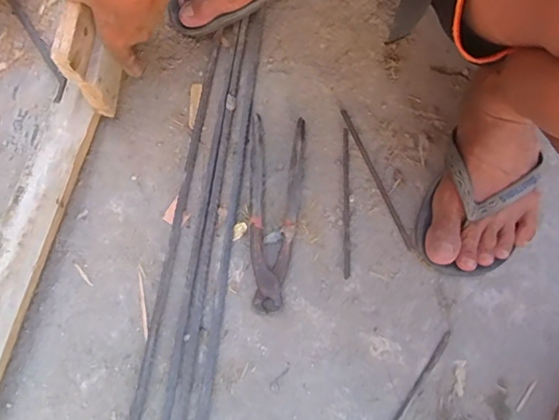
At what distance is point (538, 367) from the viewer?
0.455 m

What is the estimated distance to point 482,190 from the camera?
464 millimetres

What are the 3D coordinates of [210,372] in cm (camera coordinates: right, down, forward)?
(-6.6, 15.4, 43.1)

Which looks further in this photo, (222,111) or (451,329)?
(222,111)

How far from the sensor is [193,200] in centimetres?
49.3

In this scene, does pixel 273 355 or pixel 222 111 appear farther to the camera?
pixel 222 111

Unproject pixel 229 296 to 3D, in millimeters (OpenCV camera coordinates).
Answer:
(-51, 87, 459)

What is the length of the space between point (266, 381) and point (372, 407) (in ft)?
0.340

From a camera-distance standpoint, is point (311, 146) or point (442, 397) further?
point (311, 146)

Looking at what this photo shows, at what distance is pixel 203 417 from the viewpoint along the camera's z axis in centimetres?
41.8

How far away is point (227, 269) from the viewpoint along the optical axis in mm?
465

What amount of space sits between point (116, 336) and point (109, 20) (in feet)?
0.972

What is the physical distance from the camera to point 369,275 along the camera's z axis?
476mm

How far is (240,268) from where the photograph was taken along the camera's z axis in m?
0.471

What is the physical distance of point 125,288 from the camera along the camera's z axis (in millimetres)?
464

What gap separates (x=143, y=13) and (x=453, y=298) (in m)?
0.409

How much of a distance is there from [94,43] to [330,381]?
404mm

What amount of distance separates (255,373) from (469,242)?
9.92 inches

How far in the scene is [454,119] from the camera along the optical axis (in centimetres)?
54.1

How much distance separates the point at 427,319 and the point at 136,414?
296mm

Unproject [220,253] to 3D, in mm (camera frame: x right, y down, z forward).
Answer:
(-61, 45, 471)
